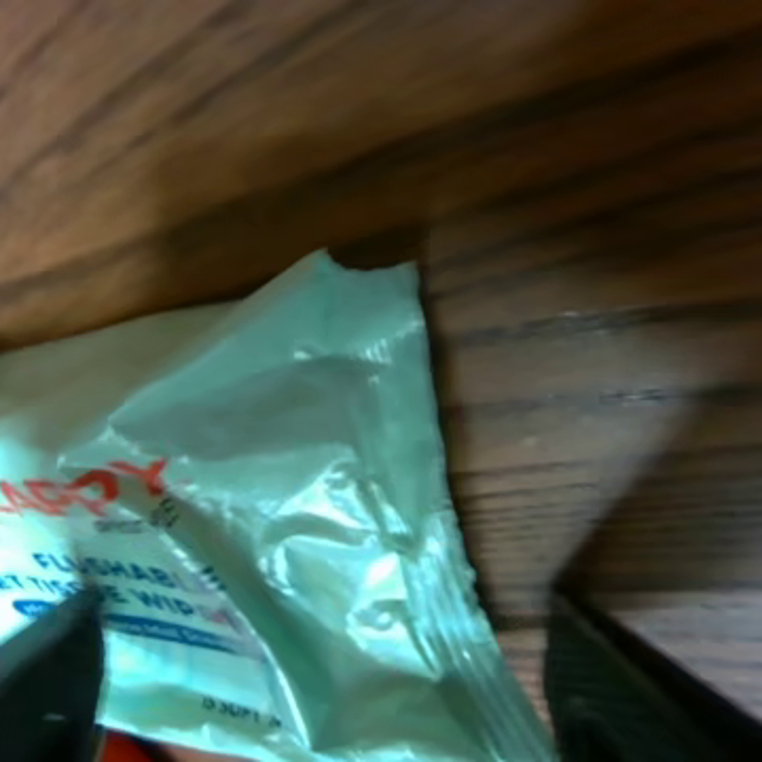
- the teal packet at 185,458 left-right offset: 1.5 centimetres to the left
